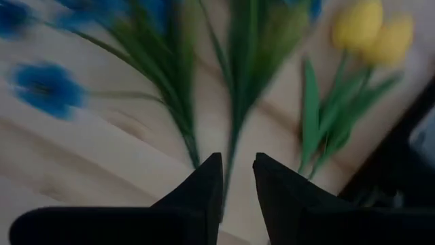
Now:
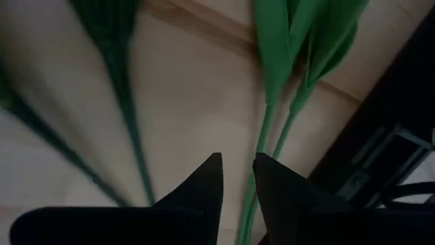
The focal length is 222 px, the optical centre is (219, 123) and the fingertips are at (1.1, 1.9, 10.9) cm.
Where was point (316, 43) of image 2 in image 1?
[330, 135]
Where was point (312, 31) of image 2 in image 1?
[330, 130]
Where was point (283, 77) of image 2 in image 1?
[312, 149]
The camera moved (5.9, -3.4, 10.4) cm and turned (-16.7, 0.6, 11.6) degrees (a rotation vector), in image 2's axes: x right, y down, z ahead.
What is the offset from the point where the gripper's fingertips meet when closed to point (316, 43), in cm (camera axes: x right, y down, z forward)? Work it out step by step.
Same point in image 1: (330, 135)
Lens distortion: small, but the parallax is too slight for a reliable depth
Depth by eye ~ 11.8 cm
Right of the camera = (x - centre x) * depth / focal length = (316 - 219) * 11.8 / 222 = 5.2 cm
Down from the camera = (y - centre y) * depth / focal length = (43 - 123) * 11.8 / 222 = -4.3 cm
From the fingertips = (right, down, depth) - fingertips = (5.2, -4.3, 11.8) - (1.1, 1.9, 10.9) = (4.1, -6.2, 0.9) cm
Between the fingers? no
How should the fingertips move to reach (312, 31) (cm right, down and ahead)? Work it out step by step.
Same point in image 1: (330, 130)
Lens distortion: small, but the parallax is too slight for a reliable depth
Depth by eye ~ 11.7 cm
Right of the camera = (x - centre x) * depth / focal length = (312 - 219) * 11.7 / 222 = 4.9 cm
Down from the camera = (y - centre y) * depth / focal length = (31 - 123) * 11.7 / 222 = -4.8 cm
From the fingertips = (right, down, depth) - fingertips = (4.9, -4.8, 11.7) - (1.1, 1.9, 10.9) = (3.8, -6.7, 0.8) cm
Between the fingers? no
